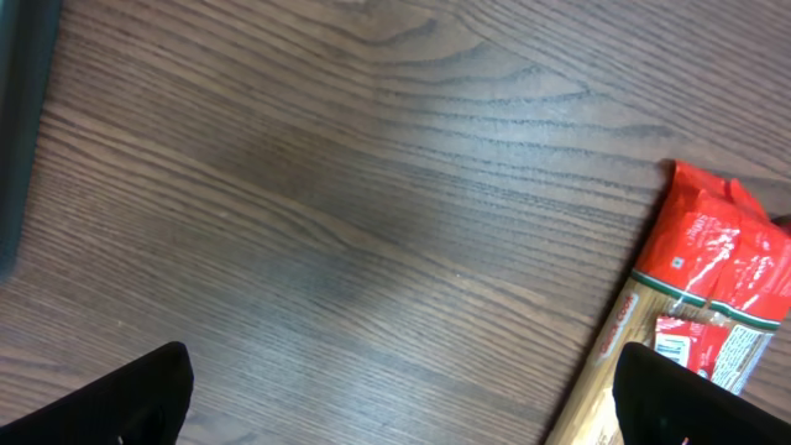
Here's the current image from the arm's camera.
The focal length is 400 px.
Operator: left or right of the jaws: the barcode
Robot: right
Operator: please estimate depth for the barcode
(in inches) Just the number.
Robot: 8.4
